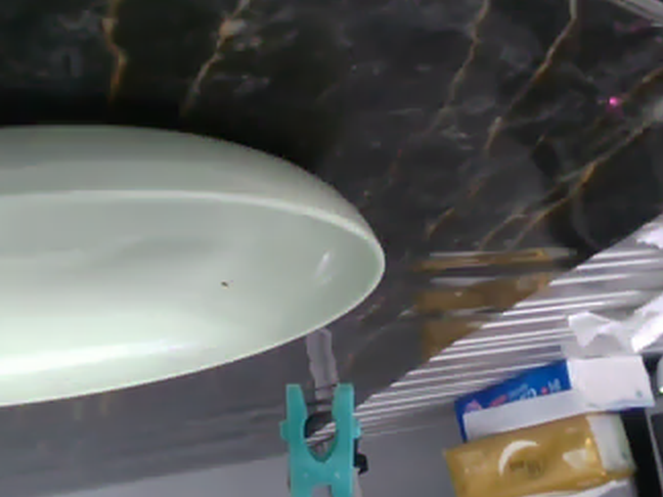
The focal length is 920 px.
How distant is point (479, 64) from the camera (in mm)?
233

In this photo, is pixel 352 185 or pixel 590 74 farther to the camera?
pixel 352 185

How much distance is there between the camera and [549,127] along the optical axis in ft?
0.921

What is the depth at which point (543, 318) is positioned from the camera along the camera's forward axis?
22.18 inches

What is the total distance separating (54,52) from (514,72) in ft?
0.378

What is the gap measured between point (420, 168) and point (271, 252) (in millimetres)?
59

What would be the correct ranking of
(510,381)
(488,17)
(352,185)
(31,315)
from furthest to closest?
(510,381) → (31,315) → (352,185) → (488,17)

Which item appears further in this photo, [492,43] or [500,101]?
[500,101]

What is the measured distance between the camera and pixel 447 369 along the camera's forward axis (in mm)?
664

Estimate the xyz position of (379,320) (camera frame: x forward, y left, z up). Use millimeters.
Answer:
(479, -25, -37)

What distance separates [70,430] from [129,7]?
46.3 cm

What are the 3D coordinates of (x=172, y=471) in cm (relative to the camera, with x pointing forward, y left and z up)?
(92.7, 16.0, -22.5)

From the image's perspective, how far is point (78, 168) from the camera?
0.606 feet

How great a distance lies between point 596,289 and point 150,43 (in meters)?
0.370

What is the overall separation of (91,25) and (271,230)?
12.0cm

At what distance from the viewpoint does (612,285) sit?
1.680ft

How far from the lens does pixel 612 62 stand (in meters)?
0.246

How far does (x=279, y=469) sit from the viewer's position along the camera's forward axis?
3.323 ft

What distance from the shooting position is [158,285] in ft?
1.092

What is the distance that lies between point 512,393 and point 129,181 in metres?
0.645

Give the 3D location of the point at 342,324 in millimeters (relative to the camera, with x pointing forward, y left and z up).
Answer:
(468, -6, -39)

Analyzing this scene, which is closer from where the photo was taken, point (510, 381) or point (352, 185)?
point (352, 185)

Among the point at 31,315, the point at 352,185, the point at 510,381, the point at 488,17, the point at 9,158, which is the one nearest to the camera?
the point at 9,158
